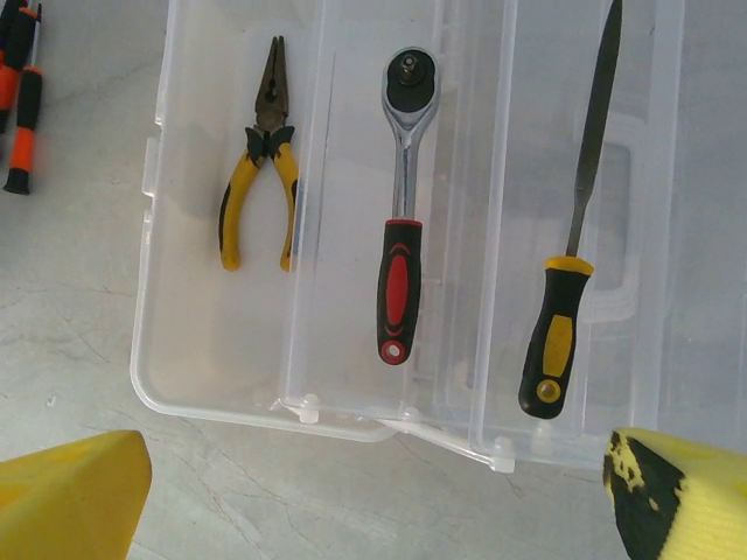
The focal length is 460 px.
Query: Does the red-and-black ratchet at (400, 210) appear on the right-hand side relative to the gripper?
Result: Yes
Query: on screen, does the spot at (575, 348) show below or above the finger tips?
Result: In the photo, the spot at (575, 348) is above the finger tips.
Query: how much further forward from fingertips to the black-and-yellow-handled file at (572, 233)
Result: The black-and-yellow-handled file at (572, 233) is 10cm ahead.
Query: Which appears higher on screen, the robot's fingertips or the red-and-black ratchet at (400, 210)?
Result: In the 2D image, the red-and-black ratchet at (400, 210) appears higher than the robot's fingertips.
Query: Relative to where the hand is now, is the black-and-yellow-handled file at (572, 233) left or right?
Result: That's right.
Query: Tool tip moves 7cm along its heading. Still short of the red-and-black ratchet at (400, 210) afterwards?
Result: Yes
